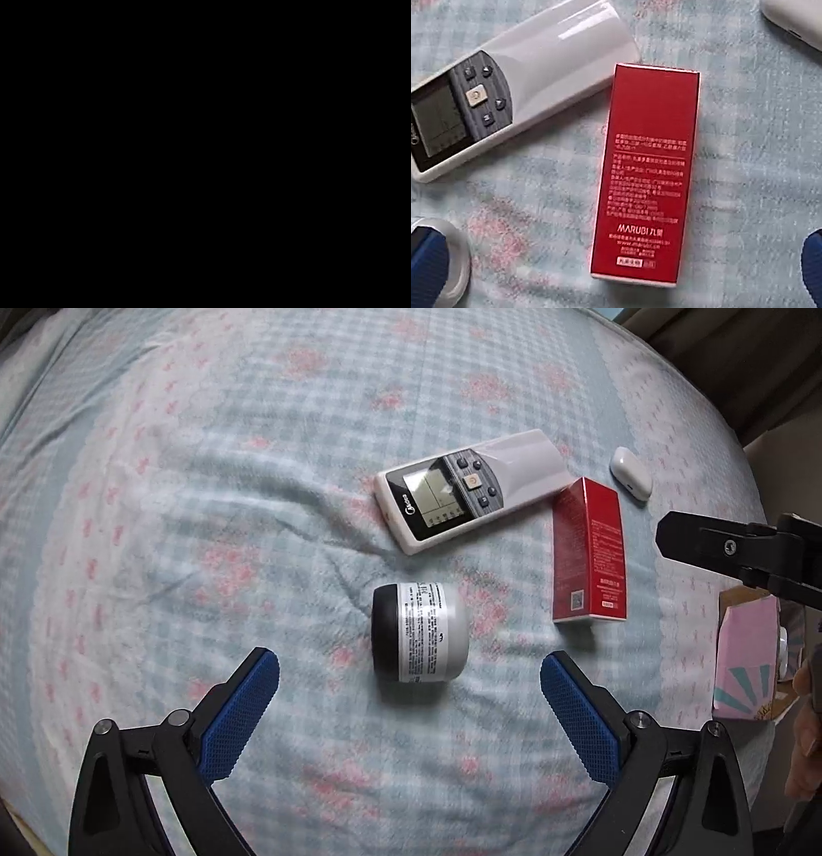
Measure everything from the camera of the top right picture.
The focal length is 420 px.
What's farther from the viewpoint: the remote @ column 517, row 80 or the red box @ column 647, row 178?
the remote
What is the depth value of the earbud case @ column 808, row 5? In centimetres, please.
roughly 21.4 cm
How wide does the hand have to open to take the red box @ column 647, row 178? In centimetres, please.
roughly 4.0 cm
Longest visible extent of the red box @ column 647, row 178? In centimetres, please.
roughly 9.9 cm
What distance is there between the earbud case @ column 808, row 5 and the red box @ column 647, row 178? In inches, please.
roughly 5.1 in
